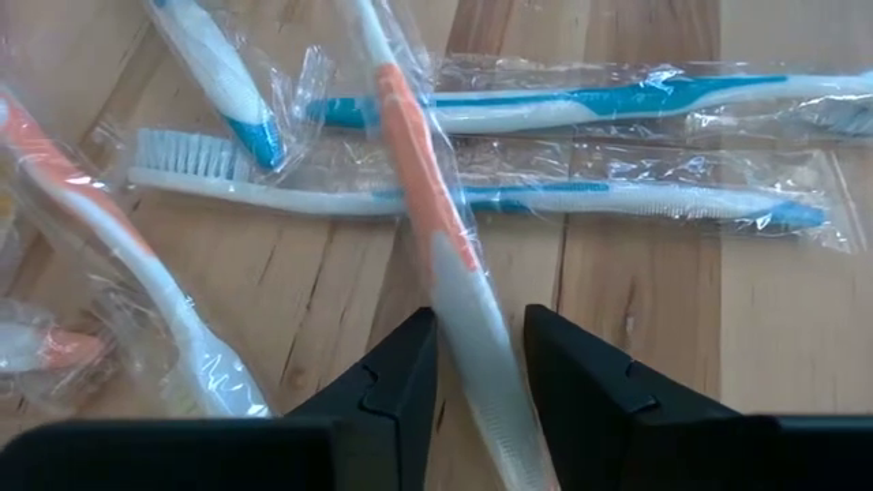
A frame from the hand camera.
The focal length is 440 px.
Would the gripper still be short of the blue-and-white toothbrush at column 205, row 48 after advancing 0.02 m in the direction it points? yes
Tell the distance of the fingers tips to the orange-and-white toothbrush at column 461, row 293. approx. 1.5 cm
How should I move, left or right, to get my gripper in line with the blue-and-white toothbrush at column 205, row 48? left
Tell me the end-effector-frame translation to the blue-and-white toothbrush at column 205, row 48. left: 7.7 cm; up: 6.4 cm; forward: 3.7 cm
